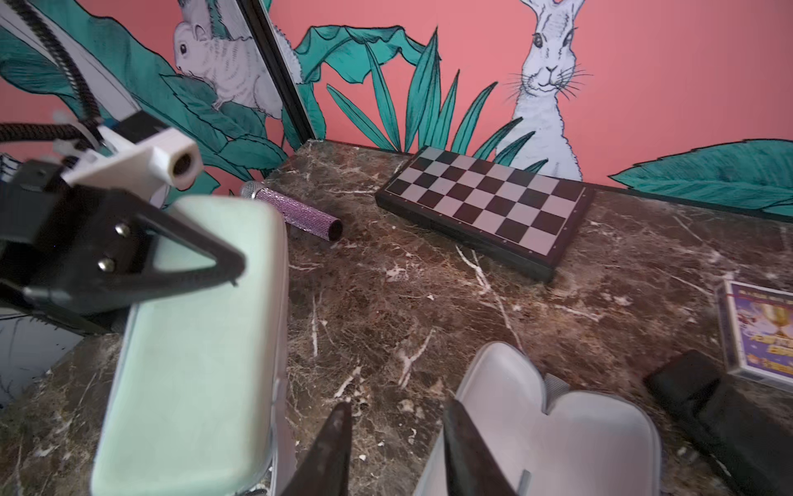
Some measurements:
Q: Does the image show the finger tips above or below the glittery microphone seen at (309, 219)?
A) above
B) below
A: B
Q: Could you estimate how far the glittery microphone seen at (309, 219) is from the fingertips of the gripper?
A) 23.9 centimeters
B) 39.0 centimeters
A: B
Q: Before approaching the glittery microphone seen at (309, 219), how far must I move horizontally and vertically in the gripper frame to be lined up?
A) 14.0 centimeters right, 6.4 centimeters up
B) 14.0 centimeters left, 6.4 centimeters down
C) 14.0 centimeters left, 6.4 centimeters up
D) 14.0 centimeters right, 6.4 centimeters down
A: B
